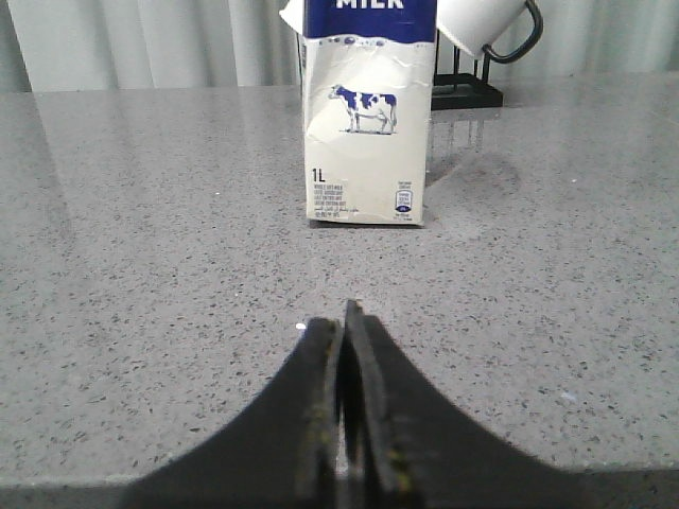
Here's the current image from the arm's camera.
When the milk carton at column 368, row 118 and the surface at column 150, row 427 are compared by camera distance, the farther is the milk carton at column 368, row 118.
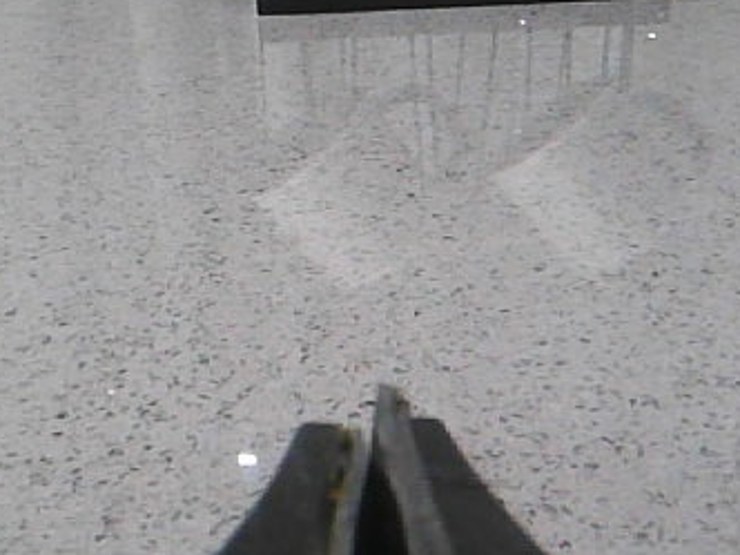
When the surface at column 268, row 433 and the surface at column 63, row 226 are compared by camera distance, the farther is the surface at column 63, row 226.
